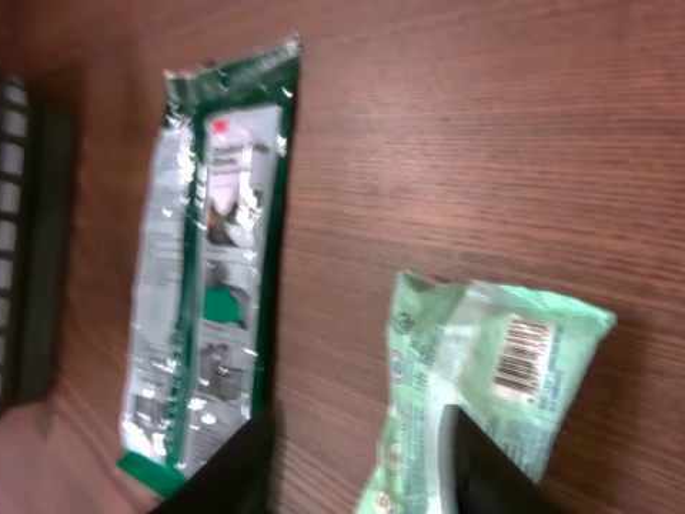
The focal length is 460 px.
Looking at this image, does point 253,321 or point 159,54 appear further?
point 159,54

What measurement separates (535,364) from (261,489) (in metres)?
0.099

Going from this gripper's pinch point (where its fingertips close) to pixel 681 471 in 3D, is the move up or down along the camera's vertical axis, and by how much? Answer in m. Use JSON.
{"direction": "down", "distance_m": 0.037}

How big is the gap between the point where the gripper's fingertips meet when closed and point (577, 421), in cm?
11.5

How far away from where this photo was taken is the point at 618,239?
0.535 feet

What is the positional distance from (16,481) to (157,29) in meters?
0.513

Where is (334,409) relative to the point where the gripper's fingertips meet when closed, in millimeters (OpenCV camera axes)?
(-8, 45, 148)

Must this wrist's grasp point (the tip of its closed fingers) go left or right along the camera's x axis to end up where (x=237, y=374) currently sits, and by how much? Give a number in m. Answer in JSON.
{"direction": "left", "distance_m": 0.065}

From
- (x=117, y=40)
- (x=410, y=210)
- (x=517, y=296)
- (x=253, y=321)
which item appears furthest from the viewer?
(x=117, y=40)

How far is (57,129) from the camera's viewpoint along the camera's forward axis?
0.466m

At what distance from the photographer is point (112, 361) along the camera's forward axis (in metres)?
0.402

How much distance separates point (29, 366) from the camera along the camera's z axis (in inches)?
18.38

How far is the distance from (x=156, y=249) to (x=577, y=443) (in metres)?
0.284

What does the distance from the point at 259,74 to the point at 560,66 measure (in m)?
0.184

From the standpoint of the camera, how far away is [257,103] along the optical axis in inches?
11.31

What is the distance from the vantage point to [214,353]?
29.2 centimetres

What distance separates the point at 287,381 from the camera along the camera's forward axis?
26.6cm

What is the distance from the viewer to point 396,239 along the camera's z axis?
0.735ft

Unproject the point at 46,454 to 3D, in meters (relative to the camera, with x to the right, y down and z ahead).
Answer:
(-0.302, 0.202, 0.482)

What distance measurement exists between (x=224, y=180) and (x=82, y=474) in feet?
1.066

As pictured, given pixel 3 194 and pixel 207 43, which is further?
pixel 3 194

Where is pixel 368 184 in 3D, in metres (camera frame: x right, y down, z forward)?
(0.014, -0.037, 0.236)

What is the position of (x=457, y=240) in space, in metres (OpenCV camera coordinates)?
(0.051, -0.007, 0.203)

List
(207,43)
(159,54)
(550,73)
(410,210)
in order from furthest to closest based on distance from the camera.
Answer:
(159,54) > (207,43) > (410,210) > (550,73)

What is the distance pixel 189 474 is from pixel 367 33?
0.941 feet

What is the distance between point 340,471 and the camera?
23.9cm
